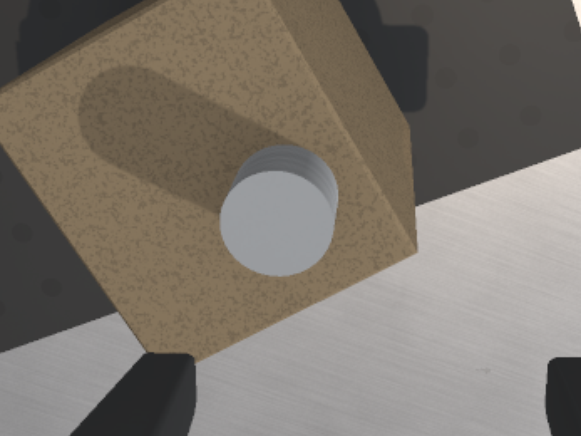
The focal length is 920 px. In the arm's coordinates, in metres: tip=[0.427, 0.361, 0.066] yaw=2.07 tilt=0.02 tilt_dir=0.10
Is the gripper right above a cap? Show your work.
Cap: at (280, 210)
Spot straight below the gripper: (382, 77)
Gap right in the picture: about -0.017 m
Gap up in the picture: about 0.001 m
Picture right, in the arm's axes = (cos(yaw), sin(yaw)) = (cos(2.07), sin(2.07)) = (-0.479, 0.878)
Picture up, in the arm's axes = (-sin(yaw), cos(yaw)) = (-0.878, -0.479)
Move = gap right * picture right + gap up * picture up = -0.017 * (-0.479, 0.878) + 0.001 * (-0.878, -0.479) = (0.007, -0.015) m
Goal = tip + move = (0.427, 0.361) + (0.007, -0.015) = (0.434, 0.346) m
Distance to move = sqrt(0.007^2 + (-0.015)^2) = 0.017 m
Lined up (within 0.02 m)? 0.017 < 0.02, so yes
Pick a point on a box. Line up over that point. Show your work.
Box: at (188, 128)
Spot straight below the gripper: (382, 77)
Gap right in the picture: about -0.035 m
Gap up in the picture: about 0.011 m (measured in the arm's xy plane; from this camera angle, the point appears below the landing spot)
Picture right, in the arm's axes = (cos(yaw), sin(yaw)) = (cos(2.07), sin(2.07)) = (-0.479, 0.878)
Picture up, in the arm's axes = (-sin(yaw), cos(yaw)) = (-0.878, -0.479)
Move = gap right * picture right + gap up * picture up = -0.035 * (-0.479, 0.878) + 0.011 * (-0.878, -0.479) = (0.007, -0.036) m
Goal = tip + move = (0.427, 0.361) + (0.007, -0.036) = (0.434, 0.325) m
Distance to move = sqrt(0.007^2 + (-0.036)^2) = 0.037 m
Lined up before the move (within 0.02 m)? 0.037 >= 0.02, so no
